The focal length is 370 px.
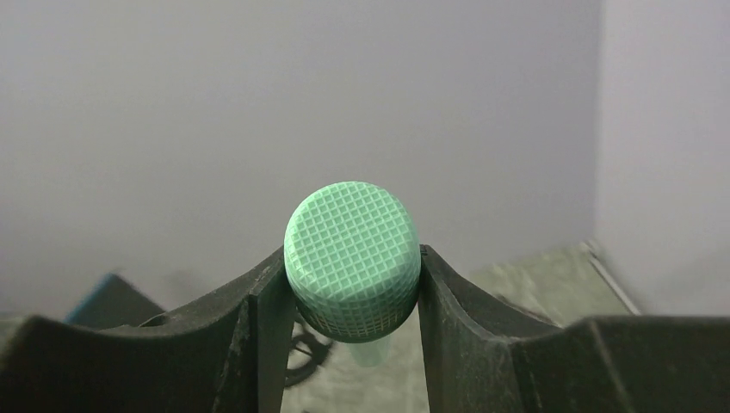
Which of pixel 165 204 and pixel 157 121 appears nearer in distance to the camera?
pixel 157 121

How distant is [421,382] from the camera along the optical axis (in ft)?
2.05

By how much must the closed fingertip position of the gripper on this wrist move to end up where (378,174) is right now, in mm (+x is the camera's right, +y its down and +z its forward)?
(17, -72, 501)

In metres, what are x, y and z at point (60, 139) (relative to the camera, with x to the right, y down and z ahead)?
(-0.494, -0.103, 0.587)

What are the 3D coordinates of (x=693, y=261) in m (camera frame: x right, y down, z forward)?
(0.419, 0.073, 0.481)

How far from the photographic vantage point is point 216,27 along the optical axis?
51.2 centimetres

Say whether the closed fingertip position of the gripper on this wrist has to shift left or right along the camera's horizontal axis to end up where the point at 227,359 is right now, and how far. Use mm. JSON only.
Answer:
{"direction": "left", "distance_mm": 23}

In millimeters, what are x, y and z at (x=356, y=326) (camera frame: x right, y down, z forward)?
(-4, 36, 111)

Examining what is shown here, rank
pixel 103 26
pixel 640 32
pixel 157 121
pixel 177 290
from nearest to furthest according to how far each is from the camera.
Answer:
pixel 640 32 → pixel 103 26 → pixel 157 121 → pixel 177 290

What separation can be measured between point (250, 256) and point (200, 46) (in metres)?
0.40

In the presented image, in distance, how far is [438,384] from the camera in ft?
0.31

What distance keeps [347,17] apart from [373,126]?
16.2cm

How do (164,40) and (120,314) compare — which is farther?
(120,314)

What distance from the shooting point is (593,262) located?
0.71 m

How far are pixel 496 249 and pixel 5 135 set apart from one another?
2.849 feet

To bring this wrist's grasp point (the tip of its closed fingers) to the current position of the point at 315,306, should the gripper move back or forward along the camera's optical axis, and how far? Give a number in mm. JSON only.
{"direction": "back", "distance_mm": 42}

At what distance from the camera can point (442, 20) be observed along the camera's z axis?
510 mm

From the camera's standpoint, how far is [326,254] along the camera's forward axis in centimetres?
10.7

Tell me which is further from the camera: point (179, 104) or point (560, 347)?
point (179, 104)

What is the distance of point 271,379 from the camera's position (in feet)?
0.34

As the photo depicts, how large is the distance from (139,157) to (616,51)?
744 mm

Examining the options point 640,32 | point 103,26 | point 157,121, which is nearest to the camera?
point 640,32

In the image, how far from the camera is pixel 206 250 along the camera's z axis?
0.73m

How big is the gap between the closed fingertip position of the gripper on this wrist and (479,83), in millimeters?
489

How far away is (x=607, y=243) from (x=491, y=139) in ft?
1.05

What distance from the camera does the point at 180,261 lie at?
0.74 metres

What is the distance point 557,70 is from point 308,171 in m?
0.42
